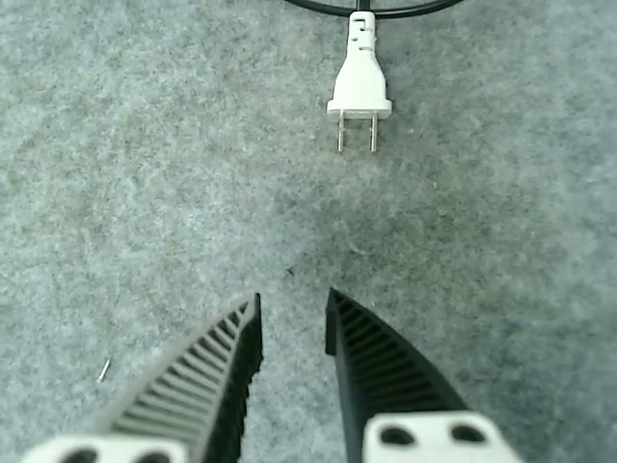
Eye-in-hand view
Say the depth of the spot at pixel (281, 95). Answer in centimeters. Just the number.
14
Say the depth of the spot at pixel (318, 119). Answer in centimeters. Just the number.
14
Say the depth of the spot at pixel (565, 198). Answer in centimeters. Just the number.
14
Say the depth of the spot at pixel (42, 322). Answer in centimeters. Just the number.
14
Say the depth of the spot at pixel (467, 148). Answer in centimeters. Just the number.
14
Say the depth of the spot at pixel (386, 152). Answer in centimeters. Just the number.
14
